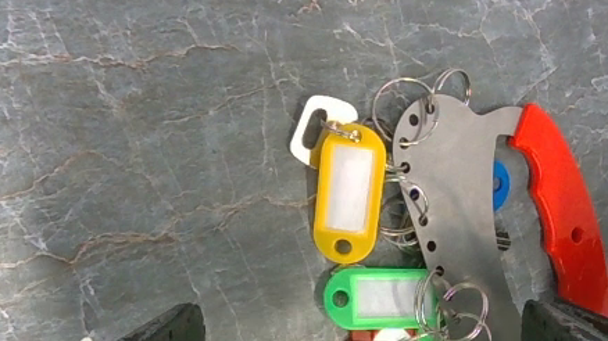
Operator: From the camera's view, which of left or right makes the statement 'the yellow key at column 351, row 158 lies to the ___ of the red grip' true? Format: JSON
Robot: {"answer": "left"}
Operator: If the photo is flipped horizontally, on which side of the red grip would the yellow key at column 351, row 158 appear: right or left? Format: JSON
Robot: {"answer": "right"}
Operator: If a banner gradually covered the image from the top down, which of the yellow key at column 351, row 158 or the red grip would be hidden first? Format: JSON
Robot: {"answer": "the yellow key"}
